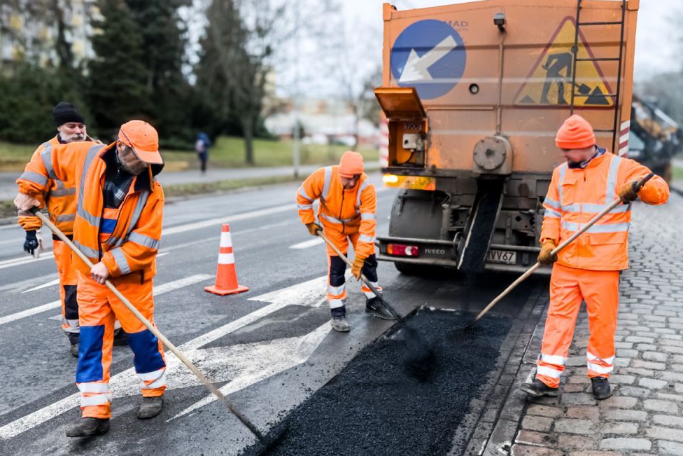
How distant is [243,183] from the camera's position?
21789 millimetres

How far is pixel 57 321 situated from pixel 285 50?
1090 inches

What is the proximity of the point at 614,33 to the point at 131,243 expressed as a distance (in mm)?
4922

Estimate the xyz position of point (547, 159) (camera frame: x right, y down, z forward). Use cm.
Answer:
(207, -69, 656)

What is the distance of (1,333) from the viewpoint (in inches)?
216

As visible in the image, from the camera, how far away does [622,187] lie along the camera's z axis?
3.83 meters

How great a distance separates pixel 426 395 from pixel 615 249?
1.48 meters

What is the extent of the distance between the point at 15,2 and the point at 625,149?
20620mm

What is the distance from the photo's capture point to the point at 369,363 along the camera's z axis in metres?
4.74

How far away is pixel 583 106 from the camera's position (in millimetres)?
6390

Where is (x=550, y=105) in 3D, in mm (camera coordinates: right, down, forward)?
(2073, -1214, 6482)

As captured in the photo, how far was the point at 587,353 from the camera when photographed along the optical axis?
4.20m

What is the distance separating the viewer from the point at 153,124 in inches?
1357

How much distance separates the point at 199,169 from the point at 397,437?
27.1m

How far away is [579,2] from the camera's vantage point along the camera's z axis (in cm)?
633

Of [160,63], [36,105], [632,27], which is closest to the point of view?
[632,27]

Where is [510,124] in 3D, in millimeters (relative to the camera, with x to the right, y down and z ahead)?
(1725, -1055, 6671)

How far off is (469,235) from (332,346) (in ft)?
7.23

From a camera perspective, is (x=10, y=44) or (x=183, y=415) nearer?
(x=183, y=415)

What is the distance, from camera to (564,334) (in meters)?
4.03

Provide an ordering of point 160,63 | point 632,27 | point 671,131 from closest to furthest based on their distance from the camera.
point 632,27 < point 671,131 < point 160,63

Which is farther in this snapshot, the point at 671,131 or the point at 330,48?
the point at 330,48

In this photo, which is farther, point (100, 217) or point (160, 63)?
point (160, 63)
